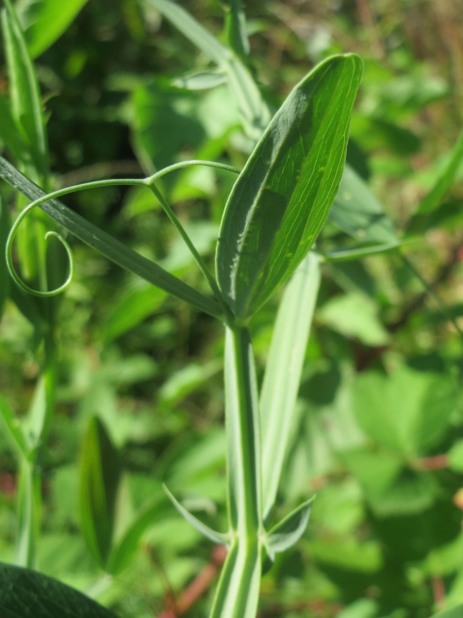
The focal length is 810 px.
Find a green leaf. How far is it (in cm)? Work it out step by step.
Pixel: (285, 373)
Edge pixels: (263, 516), (309, 253)
Size in the image = √((309 - 263)² + (516 - 253)²) = 267 px
Actual size ≈ 7.1 cm
Distance from the camera = focal length · actual size / size in the image = 810 · 7.1 / 267 = 21.5 cm
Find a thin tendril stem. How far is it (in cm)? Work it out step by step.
Pixel: (116, 183)
Edge pixels: (7, 245), (239, 172)
Size in the image = √((239 - 7)² + (245 - 172)²) = 243 px
Actual size ≈ 5.5 cm
Distance from the camera = focal length · actual size / size in the image = 810 · 5.5 / 243 = 18.3 cm
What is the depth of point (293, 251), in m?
0.19
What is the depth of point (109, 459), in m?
0.28
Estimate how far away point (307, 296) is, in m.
0.23
